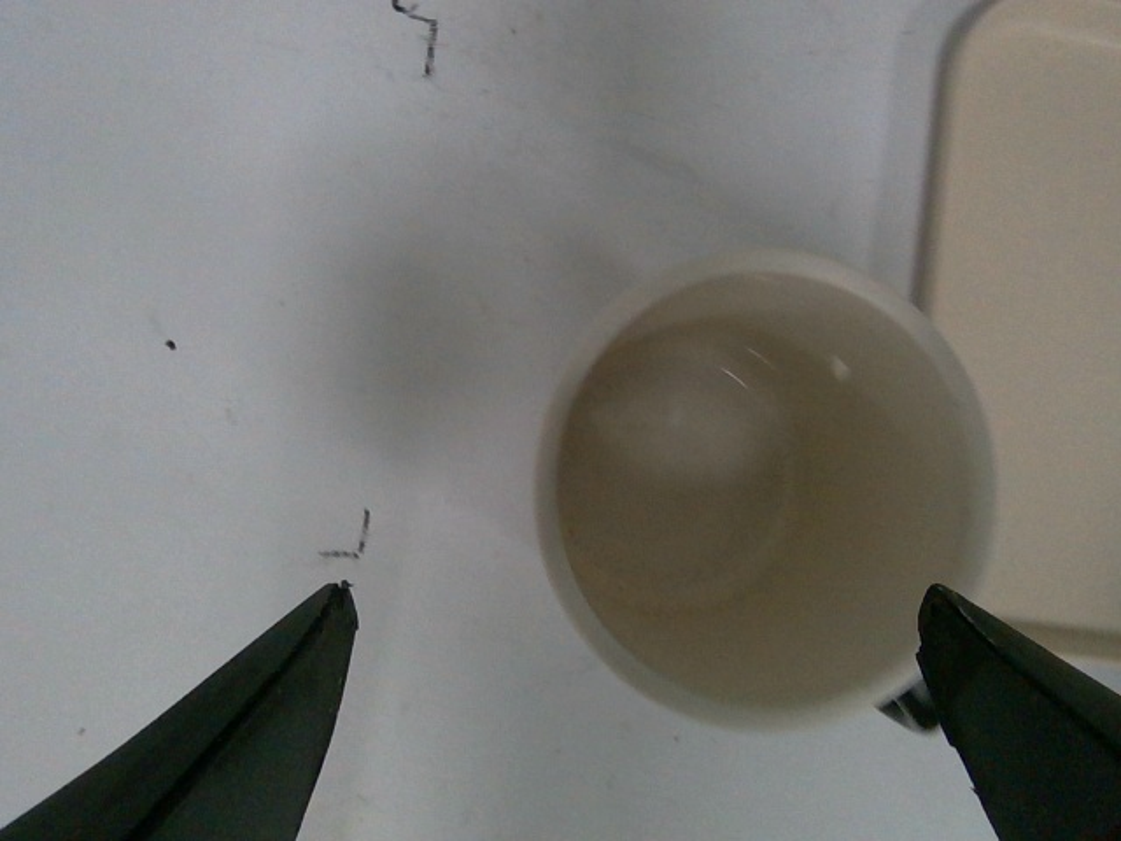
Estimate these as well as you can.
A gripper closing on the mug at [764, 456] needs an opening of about 9.0cm.
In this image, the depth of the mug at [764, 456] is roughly 22.1cm.
